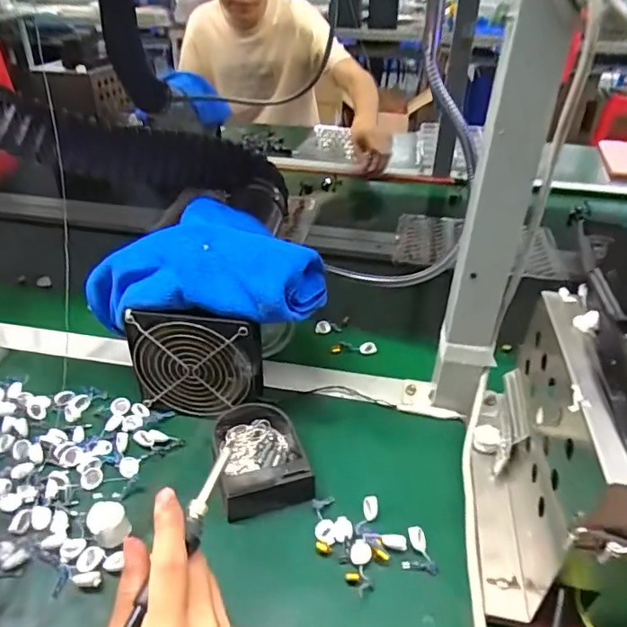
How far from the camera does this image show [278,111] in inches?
44.45

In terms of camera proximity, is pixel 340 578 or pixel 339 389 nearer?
pixel 340 578

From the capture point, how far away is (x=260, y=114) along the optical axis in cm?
122.0

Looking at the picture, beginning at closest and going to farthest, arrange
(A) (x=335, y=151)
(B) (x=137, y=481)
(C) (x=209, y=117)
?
(B) (x=137, y=481) < (C) (x=209, y=117) < (A) (x=335, y=151)

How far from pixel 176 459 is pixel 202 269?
0.177m

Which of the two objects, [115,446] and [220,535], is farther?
[115,446]

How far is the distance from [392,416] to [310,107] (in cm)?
78.6

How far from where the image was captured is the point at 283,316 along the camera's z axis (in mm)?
475

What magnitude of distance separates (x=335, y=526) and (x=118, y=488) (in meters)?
0.193

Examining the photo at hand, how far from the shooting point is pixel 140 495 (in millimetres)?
457

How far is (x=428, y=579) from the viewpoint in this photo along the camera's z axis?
399 millimetres

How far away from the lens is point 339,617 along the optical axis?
37.4 centimetres

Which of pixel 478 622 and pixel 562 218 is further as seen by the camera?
pixel 562 218

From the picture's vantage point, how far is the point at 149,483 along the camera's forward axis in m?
0.464

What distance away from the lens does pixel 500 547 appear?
1.356 ft

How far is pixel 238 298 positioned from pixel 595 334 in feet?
0.935

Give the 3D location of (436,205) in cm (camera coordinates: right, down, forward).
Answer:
(25.3, -22.3, 108.3)

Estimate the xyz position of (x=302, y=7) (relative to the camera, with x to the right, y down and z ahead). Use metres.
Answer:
(-0.026, -0.720, 1.238)

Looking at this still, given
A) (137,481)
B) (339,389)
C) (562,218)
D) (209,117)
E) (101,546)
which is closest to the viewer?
(101,546)

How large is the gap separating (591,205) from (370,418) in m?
0.775

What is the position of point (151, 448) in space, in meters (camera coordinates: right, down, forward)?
(-0.152, 0.127, 0.493)

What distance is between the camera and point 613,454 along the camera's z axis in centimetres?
29.5

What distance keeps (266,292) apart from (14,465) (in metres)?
0.275
